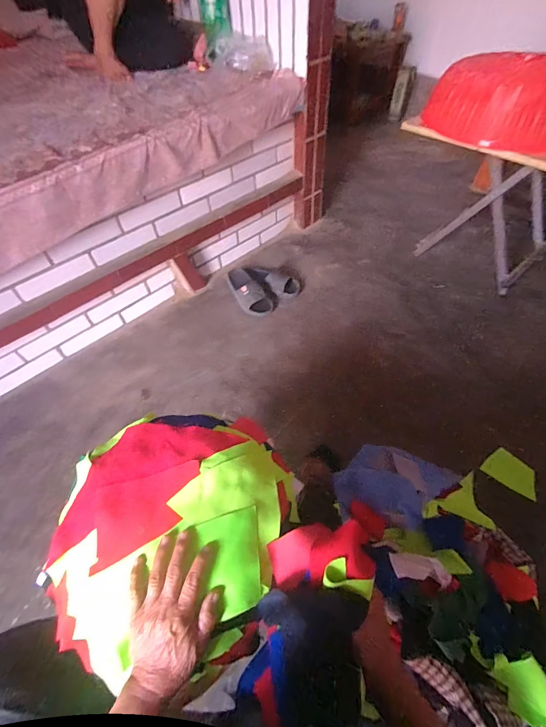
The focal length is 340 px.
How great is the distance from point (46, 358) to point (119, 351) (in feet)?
0.756

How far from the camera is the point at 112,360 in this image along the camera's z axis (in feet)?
4.014

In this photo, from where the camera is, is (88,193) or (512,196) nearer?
(88,193)

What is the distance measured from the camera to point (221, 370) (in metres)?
1.200

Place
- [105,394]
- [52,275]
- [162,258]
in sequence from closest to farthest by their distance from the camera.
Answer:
1. [52,275]
2. [105,394]
3. [162,258]

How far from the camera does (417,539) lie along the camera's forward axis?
80.2 centimetres

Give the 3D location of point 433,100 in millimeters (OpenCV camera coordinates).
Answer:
(523, -859, 1109)

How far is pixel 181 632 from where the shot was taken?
393 millimetres

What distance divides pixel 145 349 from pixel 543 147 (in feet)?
4.742

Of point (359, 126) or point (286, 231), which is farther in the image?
point (359, 126)

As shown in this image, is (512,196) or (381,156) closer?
(512,196)

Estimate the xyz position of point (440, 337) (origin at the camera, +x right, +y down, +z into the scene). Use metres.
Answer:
(0.602, -0.095, 1.223)

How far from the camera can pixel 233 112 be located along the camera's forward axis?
42.43 inches

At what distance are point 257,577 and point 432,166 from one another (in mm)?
2034

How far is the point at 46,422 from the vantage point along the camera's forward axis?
1111mm

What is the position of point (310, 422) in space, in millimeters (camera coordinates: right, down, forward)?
(122, 192, 1112)

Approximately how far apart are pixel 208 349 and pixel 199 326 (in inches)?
5.19

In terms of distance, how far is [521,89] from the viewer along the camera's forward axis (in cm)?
94.1

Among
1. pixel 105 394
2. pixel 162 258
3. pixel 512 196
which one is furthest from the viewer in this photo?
pixel 512 196

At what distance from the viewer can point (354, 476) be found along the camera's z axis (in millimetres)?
905

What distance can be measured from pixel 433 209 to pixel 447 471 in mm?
1495

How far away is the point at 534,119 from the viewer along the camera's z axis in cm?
97.6

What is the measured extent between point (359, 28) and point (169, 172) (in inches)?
70.09
